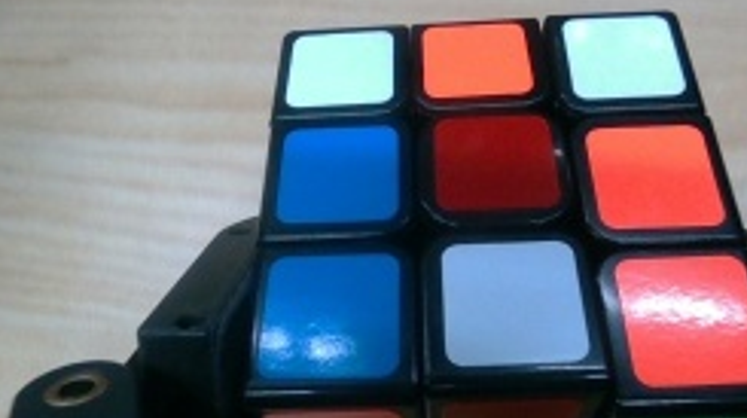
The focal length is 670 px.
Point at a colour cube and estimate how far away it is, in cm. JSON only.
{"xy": [513, 355], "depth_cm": 6.2}
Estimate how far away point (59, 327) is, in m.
0.158
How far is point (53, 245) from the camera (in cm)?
17.1
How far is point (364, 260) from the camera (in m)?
0.069
